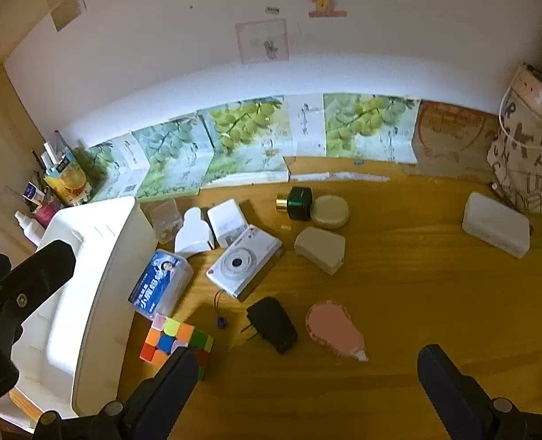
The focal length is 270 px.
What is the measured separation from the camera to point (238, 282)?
0.307 meters

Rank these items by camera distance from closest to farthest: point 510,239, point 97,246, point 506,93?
point 510,239 < point 506,93 < point 97,246

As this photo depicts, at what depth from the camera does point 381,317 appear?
267 mm

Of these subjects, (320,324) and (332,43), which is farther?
(332,43)

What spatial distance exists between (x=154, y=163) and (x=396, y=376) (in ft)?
1.864

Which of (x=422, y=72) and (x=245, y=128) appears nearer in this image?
(x=422, y=72)

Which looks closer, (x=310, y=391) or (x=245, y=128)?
(x=310, y=391)

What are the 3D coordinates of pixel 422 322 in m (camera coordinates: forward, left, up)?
(0.252, -0.166, -0.108)

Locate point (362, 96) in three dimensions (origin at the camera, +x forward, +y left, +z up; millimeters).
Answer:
(382, -133, 200)

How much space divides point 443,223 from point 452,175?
11.3cm

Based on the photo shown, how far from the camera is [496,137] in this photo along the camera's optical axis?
1.179ft

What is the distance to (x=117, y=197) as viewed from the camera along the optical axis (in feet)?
1.685

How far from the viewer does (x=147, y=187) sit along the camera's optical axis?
503 mm

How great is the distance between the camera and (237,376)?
0.257m

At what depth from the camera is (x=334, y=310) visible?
0.269 meters

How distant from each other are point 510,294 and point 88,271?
0.652 m

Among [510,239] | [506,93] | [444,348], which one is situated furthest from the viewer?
[506,93]

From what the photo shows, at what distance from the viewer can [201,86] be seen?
407 millimetres

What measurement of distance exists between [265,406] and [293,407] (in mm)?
30

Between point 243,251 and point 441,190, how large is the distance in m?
0.309

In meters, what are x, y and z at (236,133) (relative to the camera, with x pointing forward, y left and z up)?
(0.480, 0.066, 0.157)

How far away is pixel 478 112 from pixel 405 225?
263mm

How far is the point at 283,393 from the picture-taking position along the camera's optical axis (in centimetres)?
23.7
